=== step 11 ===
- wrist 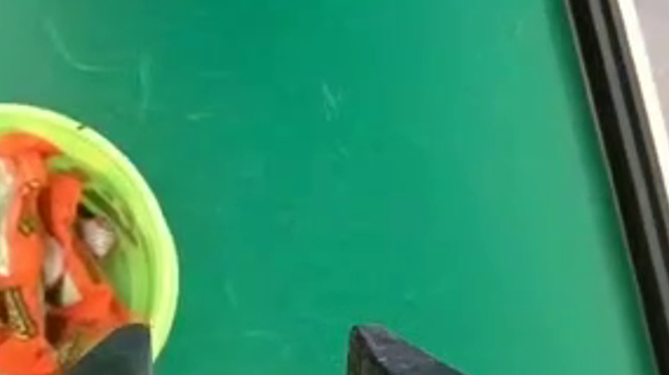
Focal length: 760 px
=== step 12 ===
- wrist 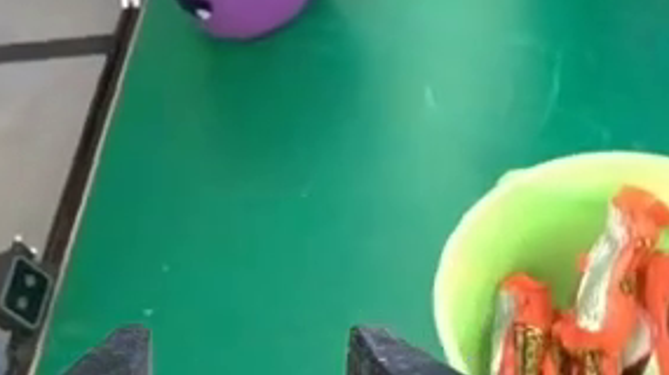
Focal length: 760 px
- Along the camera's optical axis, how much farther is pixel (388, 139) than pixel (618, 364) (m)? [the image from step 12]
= 0.165
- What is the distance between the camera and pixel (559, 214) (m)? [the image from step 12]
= 0.408
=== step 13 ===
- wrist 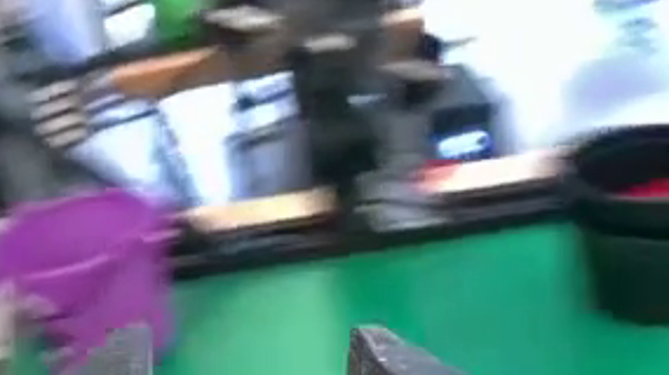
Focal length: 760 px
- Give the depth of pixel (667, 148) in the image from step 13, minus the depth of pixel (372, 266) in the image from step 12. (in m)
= 0.123
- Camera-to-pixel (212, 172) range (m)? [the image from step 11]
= 0.449
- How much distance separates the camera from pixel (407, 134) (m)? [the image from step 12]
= 0.560
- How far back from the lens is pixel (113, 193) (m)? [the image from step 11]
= 0.361
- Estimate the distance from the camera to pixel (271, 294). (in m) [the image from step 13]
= 0.726
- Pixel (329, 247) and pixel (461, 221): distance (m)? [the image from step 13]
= 0.125
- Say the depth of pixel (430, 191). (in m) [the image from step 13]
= 0.759
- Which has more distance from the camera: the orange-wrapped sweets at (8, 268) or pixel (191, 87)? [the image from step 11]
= pixel (191, 87)
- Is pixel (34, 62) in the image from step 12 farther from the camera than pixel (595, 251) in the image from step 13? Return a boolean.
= true
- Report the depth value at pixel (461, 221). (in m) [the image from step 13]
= 0.749
